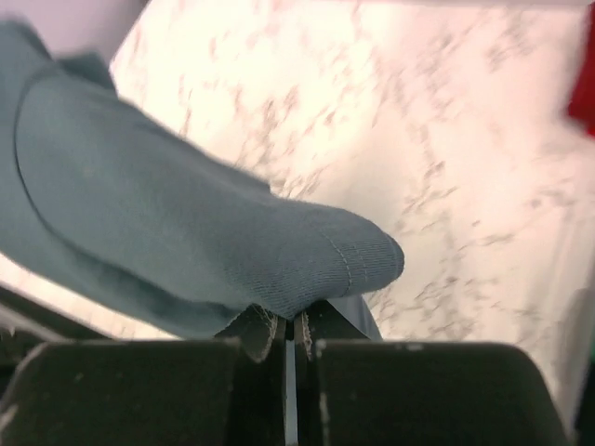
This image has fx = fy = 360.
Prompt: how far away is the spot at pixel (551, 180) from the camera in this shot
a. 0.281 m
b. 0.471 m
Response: b. 0.471 m

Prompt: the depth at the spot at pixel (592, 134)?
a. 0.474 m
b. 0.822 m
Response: a. 0.474 m

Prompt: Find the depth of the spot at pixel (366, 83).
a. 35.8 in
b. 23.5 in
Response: b. 23.5 in

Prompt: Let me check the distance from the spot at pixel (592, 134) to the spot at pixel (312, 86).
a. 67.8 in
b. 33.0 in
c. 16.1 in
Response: c. 16.1 in

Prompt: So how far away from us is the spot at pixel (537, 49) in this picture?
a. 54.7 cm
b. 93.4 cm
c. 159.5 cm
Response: a. 54.7 cm

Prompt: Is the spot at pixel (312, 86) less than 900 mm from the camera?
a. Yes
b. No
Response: a. Yes

